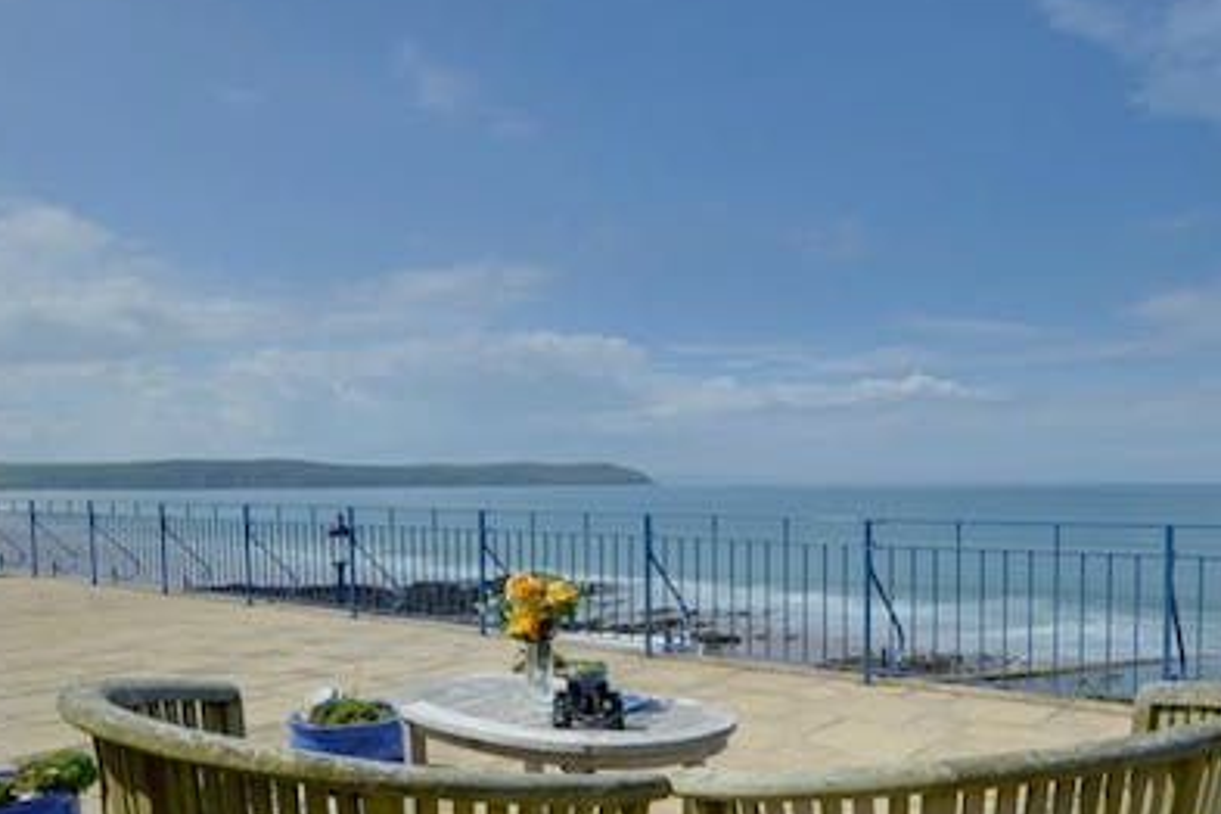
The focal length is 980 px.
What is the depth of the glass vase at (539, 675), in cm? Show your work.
Endpoints: (541, 640), (537, 699)
Actual size ≈ 22.3 cm
Apparent size = √((541 − 537)² + (699 − 640)²) = 59 px
Distance = focal length × actual size ÷ apparent size = 980 × 22.3 ÷ 59 = 370.4 cm
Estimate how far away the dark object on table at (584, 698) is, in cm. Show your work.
Endpoints: (551, 703), (624, 704)
Actual size ≈ 24.5 cm
Apparent size = √((624 − 551)² + (704 − 703)²) = 73 px
Distance = focal length × actual size ÷ apparent size = 980 × 24.5 ÷ 73 = 328.9 cm
